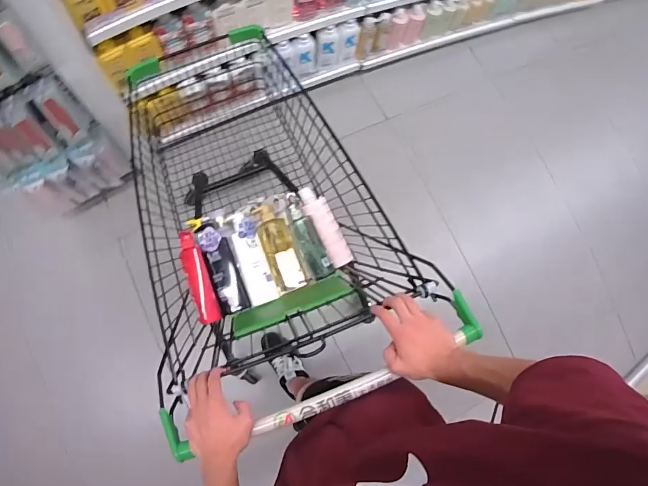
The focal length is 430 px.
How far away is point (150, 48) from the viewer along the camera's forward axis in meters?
1.111

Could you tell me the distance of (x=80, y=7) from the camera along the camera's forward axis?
81.1 centimetres

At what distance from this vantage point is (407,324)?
2.071 ft

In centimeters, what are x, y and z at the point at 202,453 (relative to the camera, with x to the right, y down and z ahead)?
(-17.8, 31.4, 56.0)

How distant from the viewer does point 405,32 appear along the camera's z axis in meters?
1.563

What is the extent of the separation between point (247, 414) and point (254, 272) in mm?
442

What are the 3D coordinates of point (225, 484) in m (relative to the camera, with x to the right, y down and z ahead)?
(-0.129, 0.324, 0.494)

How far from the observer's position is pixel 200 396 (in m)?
0.592

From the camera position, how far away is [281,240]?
1013 mm

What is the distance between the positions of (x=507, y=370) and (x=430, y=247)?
139.4 cm

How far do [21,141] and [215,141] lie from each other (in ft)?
1.954

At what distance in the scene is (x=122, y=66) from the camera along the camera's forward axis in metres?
1.086

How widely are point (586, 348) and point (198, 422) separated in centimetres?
191.9

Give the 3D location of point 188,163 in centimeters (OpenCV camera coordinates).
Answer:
(-38.8, -22.3, 116.3)

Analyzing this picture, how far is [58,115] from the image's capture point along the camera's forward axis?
96.3cm

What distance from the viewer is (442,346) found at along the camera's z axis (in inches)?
23.76
